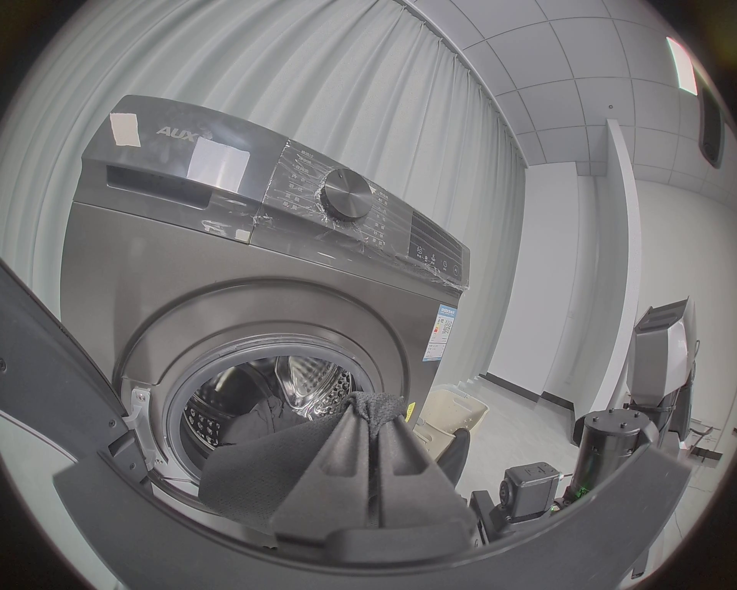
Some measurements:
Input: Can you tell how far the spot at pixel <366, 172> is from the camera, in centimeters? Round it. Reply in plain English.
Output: The distance from the camera to the spot at pixel <366, 172> is 82 cm.
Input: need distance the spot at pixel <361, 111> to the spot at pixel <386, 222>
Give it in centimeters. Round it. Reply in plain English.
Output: A string stretched from the spot at pixel <361, 111> to the spot at pixel <386, 222> would measure 91 cm.
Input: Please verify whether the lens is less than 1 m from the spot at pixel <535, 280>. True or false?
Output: false
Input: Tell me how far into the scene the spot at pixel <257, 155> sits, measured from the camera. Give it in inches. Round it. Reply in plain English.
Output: From the viewpoint of this photo, the spot at pixel <257, 155> is 6 in away.
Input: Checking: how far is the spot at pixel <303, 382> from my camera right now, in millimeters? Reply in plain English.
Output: The spot at pixel <303, 382> has a depth from the camera of 564 mm.
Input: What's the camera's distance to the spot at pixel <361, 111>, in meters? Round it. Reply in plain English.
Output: Relative to the camera, the spot at pixel <361, 111> sits at a depth of 0.73 m.
